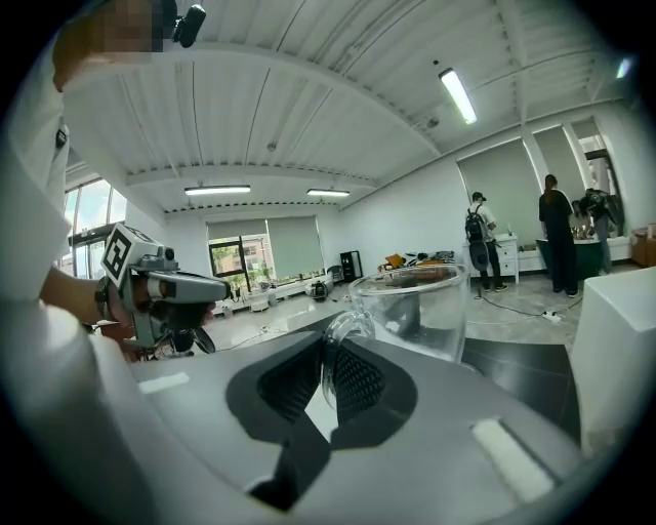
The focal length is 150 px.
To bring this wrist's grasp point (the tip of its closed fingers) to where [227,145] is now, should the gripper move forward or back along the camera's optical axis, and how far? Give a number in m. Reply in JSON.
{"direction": "forward", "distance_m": 1.641}

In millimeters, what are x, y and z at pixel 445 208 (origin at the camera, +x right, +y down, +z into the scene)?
(2644, -1074, 2959)

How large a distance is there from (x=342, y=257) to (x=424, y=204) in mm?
3069

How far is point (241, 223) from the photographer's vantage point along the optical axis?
165.92 inches

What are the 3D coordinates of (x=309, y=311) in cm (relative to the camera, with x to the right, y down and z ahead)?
(-41.8, 116.7, 315.2)

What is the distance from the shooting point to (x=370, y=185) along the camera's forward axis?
399.1cm

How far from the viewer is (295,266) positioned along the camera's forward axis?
16.411 ft

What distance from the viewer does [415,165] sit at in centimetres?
309.0

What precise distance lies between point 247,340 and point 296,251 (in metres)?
3.281

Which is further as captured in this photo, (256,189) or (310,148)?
(256,189)

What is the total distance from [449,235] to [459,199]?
2.713ft

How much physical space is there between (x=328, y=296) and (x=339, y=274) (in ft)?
4.992

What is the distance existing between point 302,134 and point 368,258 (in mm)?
4042

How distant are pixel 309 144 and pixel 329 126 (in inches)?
18.57

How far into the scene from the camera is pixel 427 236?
133.82 inches

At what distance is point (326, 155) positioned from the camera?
2.632 m

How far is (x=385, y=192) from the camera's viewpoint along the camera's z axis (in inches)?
162.76

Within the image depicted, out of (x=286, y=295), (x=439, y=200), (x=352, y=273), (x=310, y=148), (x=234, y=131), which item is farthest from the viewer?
(x=352, y=273)

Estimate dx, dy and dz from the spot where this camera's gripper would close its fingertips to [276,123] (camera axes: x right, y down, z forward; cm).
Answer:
(-70.1, -183.6, 154.7)

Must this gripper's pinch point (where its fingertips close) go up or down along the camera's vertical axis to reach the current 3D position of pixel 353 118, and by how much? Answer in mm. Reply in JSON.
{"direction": "up", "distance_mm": 2035}

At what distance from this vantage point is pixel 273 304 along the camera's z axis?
4001mm

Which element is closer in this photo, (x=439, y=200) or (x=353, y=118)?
(x=353, y=118)

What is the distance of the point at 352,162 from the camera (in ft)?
9.839

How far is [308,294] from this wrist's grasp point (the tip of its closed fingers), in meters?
4.506

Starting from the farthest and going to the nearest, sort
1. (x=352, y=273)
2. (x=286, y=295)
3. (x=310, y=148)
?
1. (x=352, y=273)
2. (x=286, y=295)
3. (x=310, y=148)

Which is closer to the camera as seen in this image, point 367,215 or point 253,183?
point 253,183

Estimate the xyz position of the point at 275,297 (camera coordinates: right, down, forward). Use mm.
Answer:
(-1482, 1159, 4079)
